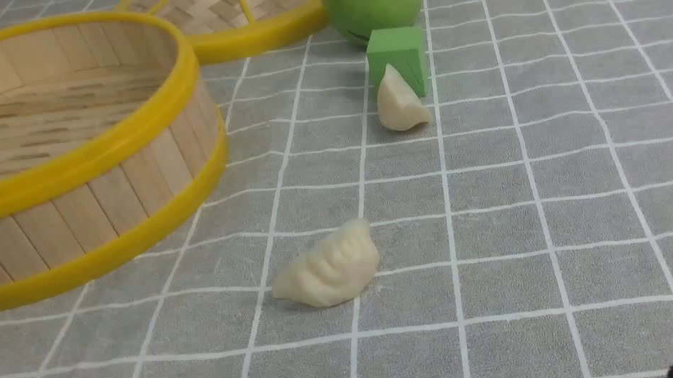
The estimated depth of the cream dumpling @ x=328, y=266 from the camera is 11.8in.
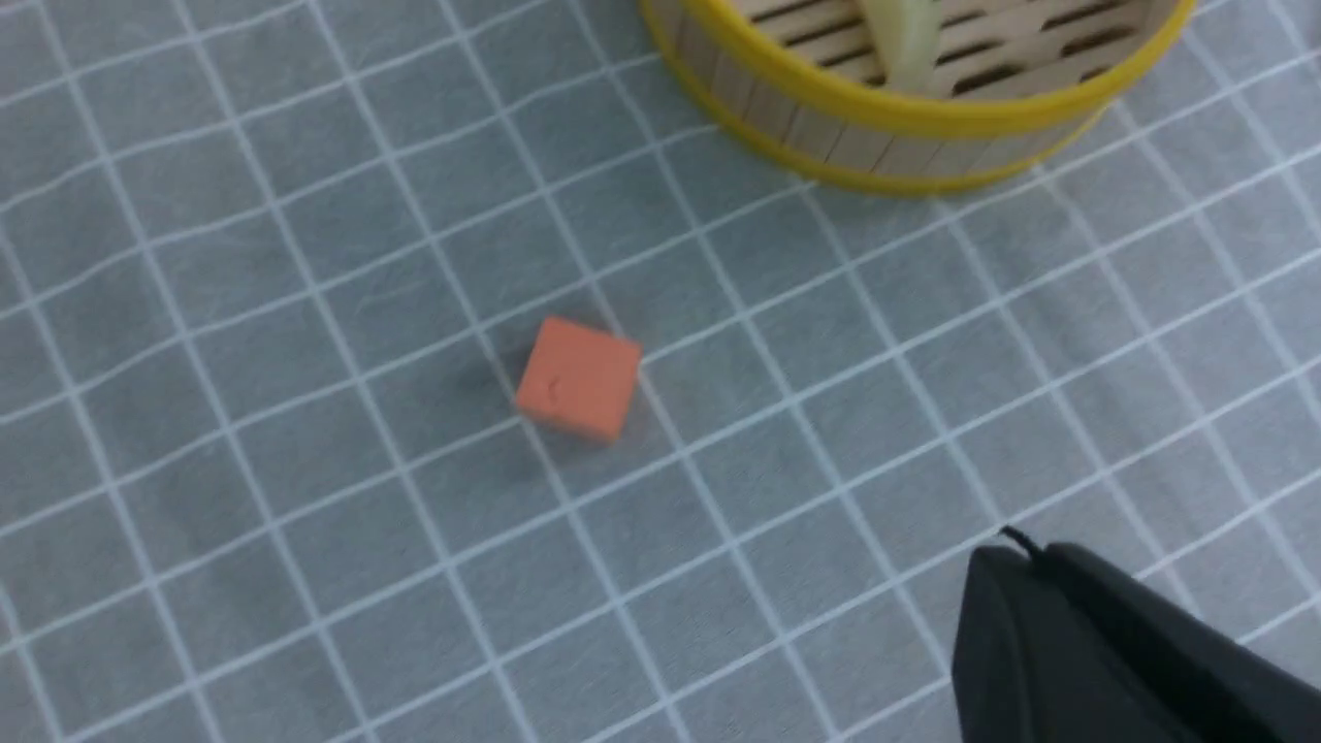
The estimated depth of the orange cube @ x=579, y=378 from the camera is 12.9in.
